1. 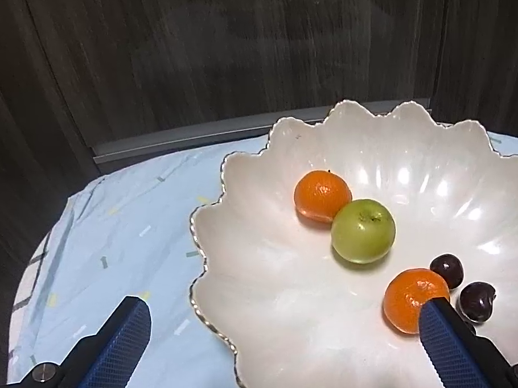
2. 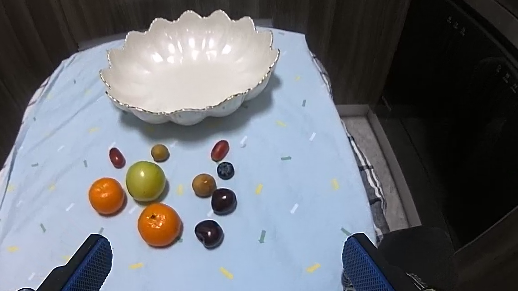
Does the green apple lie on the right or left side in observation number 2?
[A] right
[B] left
[B]

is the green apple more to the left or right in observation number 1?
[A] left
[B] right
[B]

